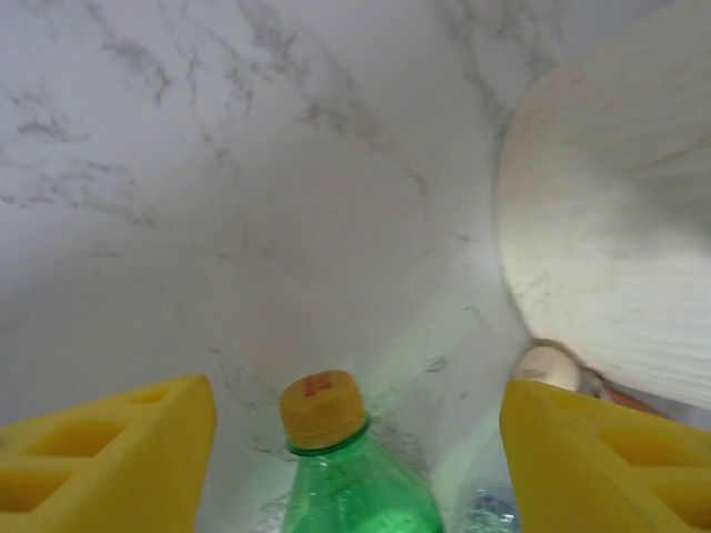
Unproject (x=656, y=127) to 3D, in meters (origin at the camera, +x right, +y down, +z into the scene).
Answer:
(0.125, -0.057, 0.178)

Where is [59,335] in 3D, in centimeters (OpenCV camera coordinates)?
(-9.9, 2.4, 14.5)

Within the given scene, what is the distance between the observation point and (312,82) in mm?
197

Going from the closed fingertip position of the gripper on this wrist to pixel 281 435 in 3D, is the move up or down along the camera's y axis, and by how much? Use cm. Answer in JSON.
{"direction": "down", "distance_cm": 4.3}

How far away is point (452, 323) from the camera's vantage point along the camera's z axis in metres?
0.236

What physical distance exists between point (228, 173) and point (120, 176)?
0.129 ft

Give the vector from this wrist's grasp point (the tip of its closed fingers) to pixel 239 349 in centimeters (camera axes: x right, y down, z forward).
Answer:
(-4.8, 0.5, 8.1)

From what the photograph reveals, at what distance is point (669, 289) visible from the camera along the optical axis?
0.179 meters

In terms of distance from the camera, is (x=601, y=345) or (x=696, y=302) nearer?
(x=696, y=302)

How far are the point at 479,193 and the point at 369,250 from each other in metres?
0.083

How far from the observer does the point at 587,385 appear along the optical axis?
0.788 ft

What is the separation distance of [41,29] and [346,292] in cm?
14.9

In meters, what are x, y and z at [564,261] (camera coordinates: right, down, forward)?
(0.106, -0.002, 0.218)

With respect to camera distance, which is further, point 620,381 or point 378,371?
point 620,381

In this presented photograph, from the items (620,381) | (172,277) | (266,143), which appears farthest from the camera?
(620,381)

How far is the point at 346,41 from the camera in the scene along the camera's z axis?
8.15 inches

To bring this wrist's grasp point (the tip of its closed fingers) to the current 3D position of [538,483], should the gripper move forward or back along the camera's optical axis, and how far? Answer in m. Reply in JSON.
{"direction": "back", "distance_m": 0.018}

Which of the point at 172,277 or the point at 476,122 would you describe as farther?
the point at 476,122

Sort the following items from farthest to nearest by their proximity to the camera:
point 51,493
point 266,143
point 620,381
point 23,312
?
point 620,381 → point 266,143 → point 23,312 → point 51,493

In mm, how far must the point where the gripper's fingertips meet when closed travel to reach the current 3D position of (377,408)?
122

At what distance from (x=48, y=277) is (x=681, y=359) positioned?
256mm

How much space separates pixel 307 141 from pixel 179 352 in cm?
10.4

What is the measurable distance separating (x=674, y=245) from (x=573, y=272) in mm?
48

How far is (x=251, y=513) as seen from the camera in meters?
0.177

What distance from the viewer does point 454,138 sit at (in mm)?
241

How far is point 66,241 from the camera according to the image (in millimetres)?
147

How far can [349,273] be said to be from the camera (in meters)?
0.204
